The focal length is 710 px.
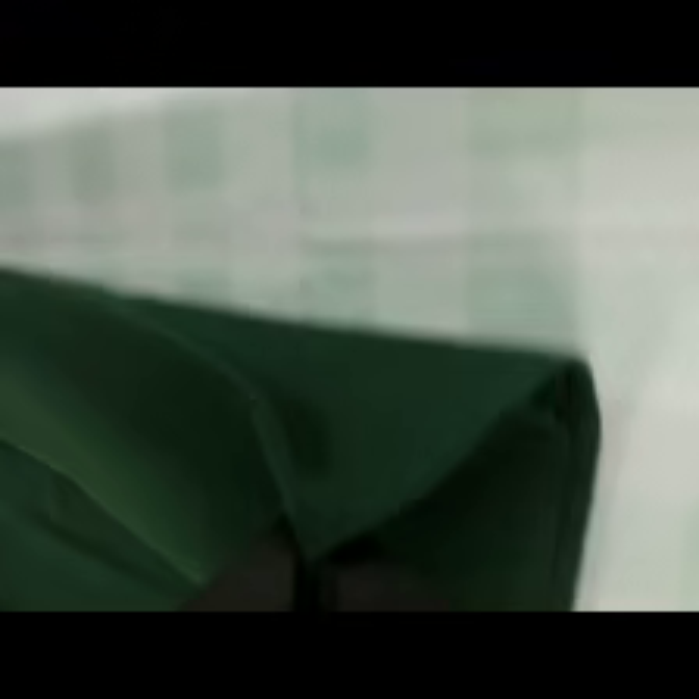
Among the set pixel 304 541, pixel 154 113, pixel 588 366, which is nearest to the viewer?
pixel 304 541

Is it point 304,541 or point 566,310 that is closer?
point 304,541

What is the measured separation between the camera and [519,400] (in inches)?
10.29

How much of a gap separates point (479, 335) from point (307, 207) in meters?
0.093

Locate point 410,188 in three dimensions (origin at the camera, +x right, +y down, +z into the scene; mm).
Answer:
(41, -76, 273)

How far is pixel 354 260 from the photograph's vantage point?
0.296m

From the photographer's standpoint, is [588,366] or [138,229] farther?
[138,229]

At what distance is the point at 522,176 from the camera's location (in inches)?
9.62

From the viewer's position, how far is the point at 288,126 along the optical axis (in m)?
0.301

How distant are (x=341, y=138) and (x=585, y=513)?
17.1 centimetres

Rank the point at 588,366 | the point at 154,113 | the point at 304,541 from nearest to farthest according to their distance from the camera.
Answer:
the point at 304,541, the point at 588,366, the point at 154,113

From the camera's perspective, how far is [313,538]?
17.9cm

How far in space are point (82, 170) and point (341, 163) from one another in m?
0.176

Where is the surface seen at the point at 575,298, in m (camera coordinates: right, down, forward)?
(0.092, -0.031, 0.242)

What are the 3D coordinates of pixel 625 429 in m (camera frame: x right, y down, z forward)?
(0.109, 0.014, 0.243)

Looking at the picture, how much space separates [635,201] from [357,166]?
0.349 feet

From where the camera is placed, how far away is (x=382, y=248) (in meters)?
0.286

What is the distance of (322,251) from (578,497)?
0.142 m

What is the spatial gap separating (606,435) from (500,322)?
5.4 centimetres

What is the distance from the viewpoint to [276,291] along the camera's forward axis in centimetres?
32.6

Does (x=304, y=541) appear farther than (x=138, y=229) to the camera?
No

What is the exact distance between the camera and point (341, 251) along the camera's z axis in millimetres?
299

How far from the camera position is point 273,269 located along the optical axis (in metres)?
0.324
